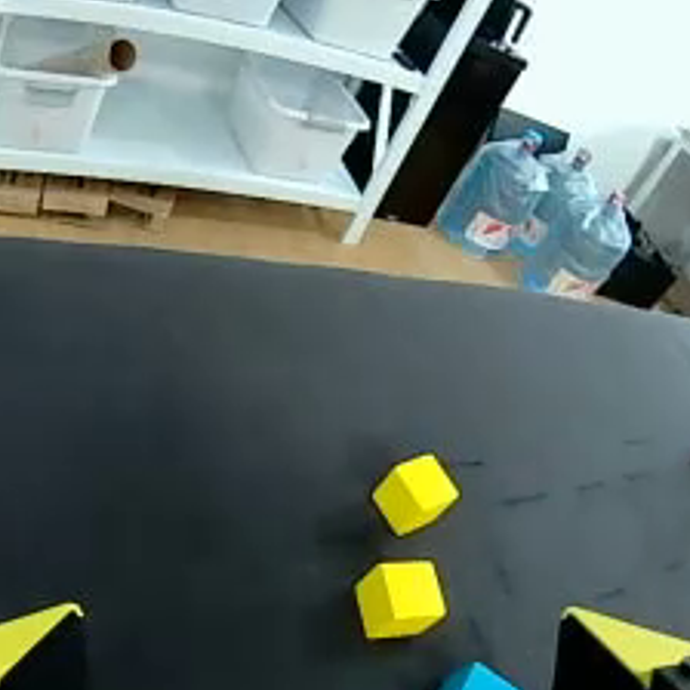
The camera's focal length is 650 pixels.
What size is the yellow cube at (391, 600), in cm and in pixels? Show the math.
Actual size: about 3.8 cm
Edges: (362, 606), (437, 591)
Size in the image = sqrt((437 - 362)^2 + (606 - 591)^2) = 76 px
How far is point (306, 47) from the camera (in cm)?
136.0
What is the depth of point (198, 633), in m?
0.274
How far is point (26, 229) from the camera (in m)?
1.419
